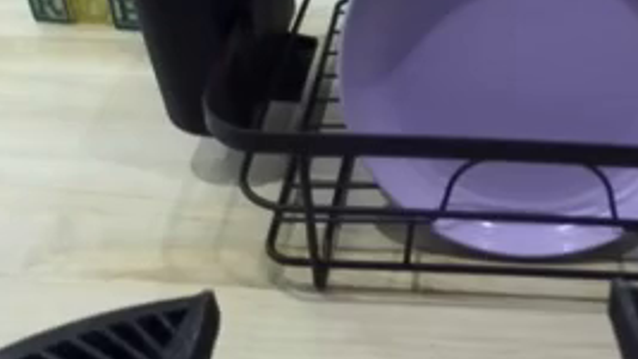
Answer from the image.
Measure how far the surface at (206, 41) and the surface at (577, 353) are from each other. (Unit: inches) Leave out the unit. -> 8.7
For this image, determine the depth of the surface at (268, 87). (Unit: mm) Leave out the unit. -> 490
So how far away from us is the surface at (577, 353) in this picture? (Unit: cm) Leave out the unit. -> 36.9
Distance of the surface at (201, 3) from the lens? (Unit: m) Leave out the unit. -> 0.407
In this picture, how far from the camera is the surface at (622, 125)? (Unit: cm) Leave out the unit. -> 39.8
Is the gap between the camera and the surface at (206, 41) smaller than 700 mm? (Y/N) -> Y.
